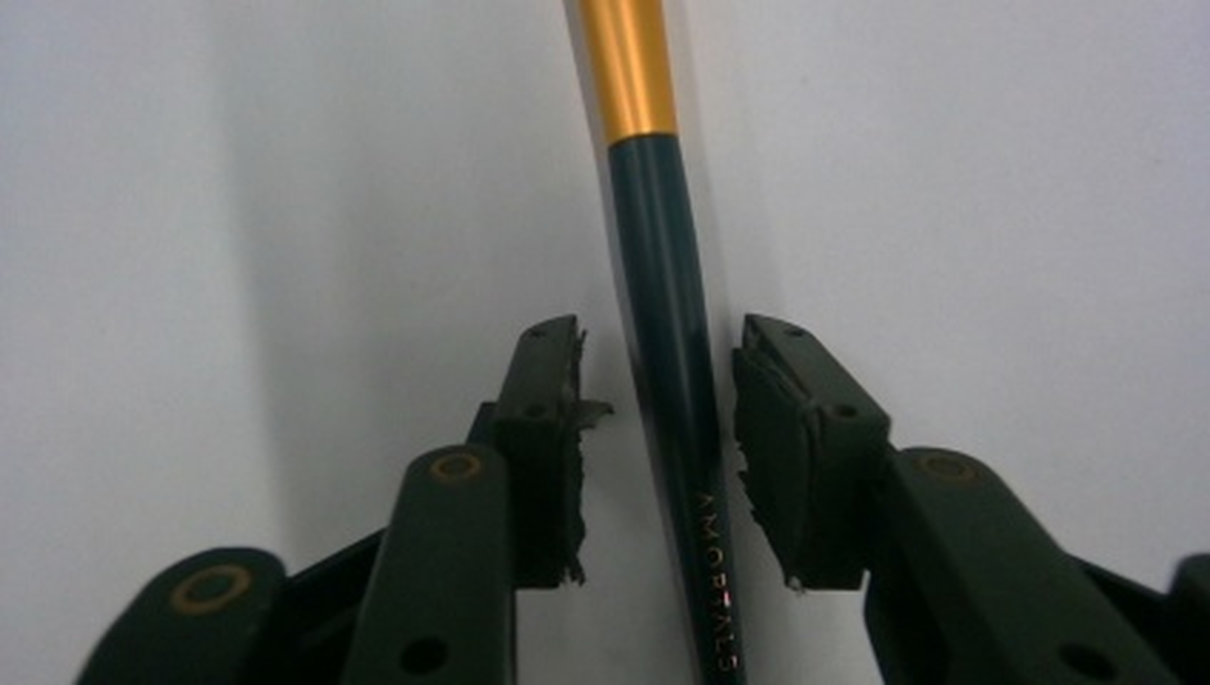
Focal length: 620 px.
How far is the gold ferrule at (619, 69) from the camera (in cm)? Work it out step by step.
Physical span ~ 1.2 cm
Edge pixels: (593, 73), (667, 62)
Span in pixels = sqrt((667 - 593)**2 + (73 - 62)**2) = 75 px
Depth = focal length * physical span / span in pixels = 620 * 1.2 / 75 = 9.9 cm
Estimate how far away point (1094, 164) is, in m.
0.109
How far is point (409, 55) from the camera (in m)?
0.113
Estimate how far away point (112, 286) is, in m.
0.115
